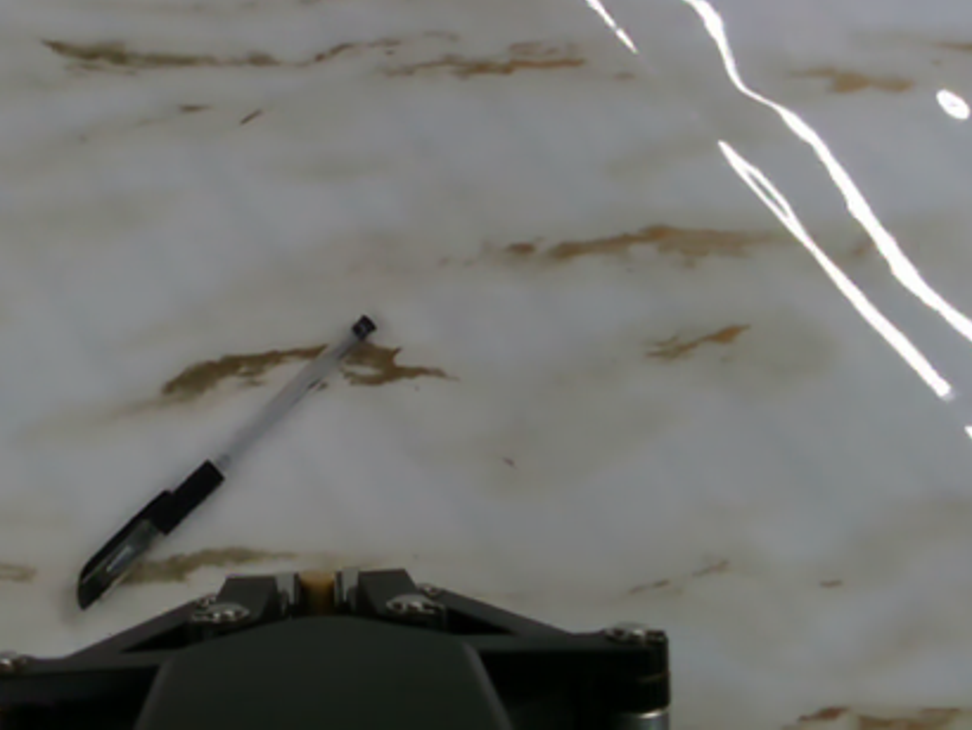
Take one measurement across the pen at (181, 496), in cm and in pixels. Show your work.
Real size: about 14.7 cm
Edge pixels: (79, 592), (371, 320)
Size in pixels = sqrt((371 - 79)^2 + (592 - 320)^2) = 399 px
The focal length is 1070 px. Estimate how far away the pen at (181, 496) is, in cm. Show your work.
Distance from the camera = focal length * real size / size in pixels = 1070 * 14.7 / 399 = 39.4 cm
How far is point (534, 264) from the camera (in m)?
0.438
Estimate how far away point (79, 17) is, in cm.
45.4
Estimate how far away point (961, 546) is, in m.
0.417
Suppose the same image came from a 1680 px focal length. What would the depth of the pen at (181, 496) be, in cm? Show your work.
Distance from the camera = focal length * real size / size in pixels = 1680 * 14.7 / 399 = 61.9 cm
